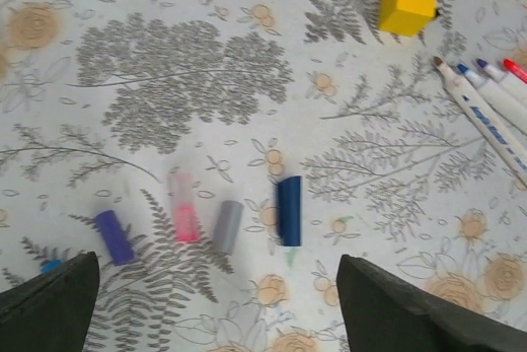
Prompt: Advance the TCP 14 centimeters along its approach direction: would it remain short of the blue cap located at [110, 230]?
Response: no

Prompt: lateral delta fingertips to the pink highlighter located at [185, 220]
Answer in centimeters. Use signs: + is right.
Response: -1.8

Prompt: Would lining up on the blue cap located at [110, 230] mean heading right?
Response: no

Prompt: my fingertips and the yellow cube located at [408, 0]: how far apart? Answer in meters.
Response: 0.224

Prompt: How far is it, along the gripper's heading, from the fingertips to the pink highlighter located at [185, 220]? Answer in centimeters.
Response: 7.5

